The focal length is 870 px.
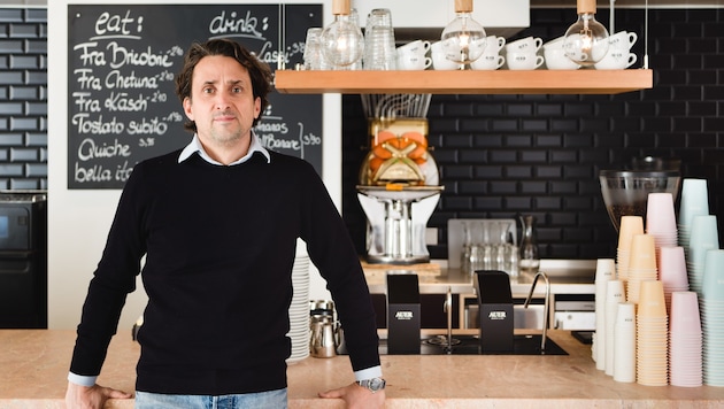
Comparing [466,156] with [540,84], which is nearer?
[540,84]

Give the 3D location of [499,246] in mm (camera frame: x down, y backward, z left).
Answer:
(232, -4809, -758)

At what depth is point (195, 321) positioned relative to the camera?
2066mm

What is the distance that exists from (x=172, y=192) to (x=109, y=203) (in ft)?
8.23

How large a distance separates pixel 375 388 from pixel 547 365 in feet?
2.18

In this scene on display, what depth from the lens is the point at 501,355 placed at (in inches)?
108

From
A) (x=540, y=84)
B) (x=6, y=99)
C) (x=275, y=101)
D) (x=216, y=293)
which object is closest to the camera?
(x=216, y=293)

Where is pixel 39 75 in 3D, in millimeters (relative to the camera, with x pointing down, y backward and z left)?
(-806, -5430, 2010)

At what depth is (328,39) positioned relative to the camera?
8.23 feet

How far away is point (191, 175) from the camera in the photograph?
7.09 feet

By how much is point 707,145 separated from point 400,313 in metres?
3.25

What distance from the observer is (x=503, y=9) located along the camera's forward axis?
176 inches

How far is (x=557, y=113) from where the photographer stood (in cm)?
525

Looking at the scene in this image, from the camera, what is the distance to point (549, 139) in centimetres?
527

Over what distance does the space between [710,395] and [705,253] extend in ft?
1.38

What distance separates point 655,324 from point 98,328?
4.86 feet

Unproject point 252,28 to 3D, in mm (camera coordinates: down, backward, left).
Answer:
(-905, -4469, 563)

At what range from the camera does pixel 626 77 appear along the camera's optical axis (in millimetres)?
2650

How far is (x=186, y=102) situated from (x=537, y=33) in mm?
3345

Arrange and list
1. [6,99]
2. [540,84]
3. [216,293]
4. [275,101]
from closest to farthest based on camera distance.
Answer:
1. [216,293]
2. [540,84]
3. [275,101]
4. [6,99]

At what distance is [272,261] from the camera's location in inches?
83.7

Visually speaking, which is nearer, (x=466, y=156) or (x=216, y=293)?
(x=216, y=293)

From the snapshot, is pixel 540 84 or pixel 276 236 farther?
pixel 540 84
